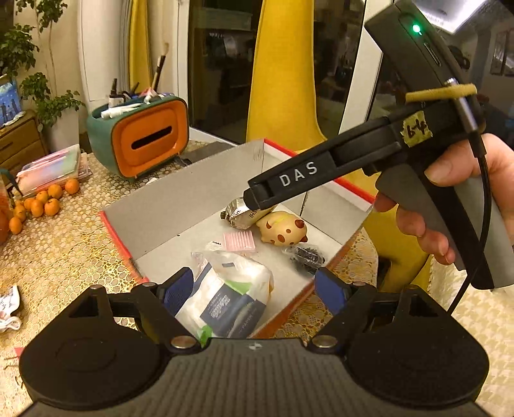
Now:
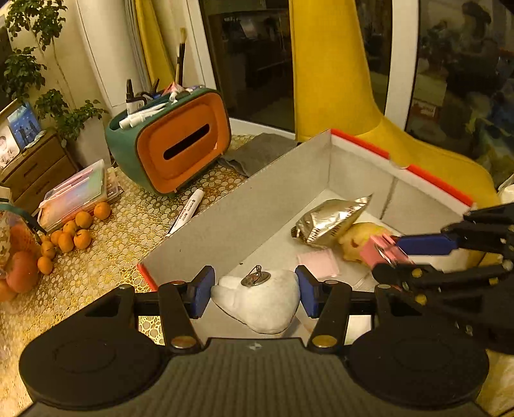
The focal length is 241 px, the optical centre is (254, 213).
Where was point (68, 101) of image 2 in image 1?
[51, 88]
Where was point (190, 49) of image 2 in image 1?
[171, 61]
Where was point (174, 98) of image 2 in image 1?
[148, 100]
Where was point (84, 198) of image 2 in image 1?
[58, 173]
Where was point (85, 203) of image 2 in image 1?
[59, 177]
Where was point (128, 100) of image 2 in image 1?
[111, 95]
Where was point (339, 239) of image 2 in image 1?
[257, 222]
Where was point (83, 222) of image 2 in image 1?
[54, 193]
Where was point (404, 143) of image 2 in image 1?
hidden
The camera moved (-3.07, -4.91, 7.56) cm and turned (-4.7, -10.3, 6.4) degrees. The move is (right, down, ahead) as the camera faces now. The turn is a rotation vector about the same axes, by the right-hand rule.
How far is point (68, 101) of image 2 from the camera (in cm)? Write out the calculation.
In image 1: (51, 88)
Lens distortion: too large to triangulate
Depth ~ 109.3 cm
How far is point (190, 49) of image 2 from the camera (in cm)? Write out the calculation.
In image 1: (171, 61)
Lens distortion: too large to triangulate
Depth ~ 115.8 cm
